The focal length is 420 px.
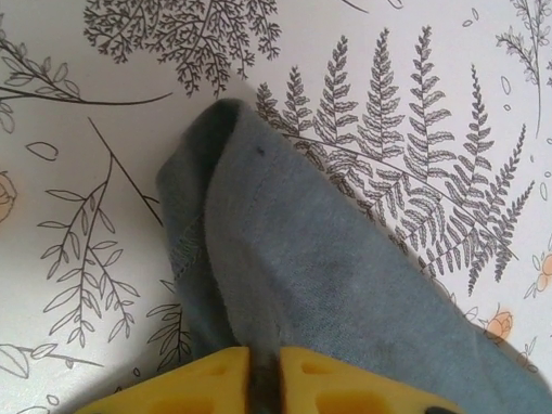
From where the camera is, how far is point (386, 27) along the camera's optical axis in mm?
145

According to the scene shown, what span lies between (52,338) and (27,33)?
77 millimetres

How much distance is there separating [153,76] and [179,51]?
0.39 inches

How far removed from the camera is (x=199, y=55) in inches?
4.55

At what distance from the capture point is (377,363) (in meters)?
0.155

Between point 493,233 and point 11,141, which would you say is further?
point 493,233

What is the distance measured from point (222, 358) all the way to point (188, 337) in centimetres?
4.8

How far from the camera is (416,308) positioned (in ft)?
0.541

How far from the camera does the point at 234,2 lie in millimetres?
118

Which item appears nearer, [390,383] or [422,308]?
[390,383]

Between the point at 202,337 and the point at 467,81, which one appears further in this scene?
the point at 467,81

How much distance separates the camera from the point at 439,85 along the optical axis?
0.529ft

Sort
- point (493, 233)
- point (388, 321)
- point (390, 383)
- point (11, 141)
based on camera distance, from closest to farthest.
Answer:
point (390, 383)
point (11, 141)
point (388, 321)
point (493, 233)

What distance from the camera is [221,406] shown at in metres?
0.066

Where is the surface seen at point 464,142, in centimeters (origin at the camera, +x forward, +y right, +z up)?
(17.3, 7.6, 2.6)

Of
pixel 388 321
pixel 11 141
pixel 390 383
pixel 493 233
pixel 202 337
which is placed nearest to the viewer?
pixel 390 383

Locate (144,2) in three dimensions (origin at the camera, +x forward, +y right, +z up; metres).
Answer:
(0.107, -0.034, 0.052)

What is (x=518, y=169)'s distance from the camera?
0.634ft

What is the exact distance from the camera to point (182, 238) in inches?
4.61

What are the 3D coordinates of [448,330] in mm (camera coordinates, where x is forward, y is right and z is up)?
(178, 72, -51)

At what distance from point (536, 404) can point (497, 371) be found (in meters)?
0.040

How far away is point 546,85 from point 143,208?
0.602 ft

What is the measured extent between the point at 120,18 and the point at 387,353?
0.460 ft
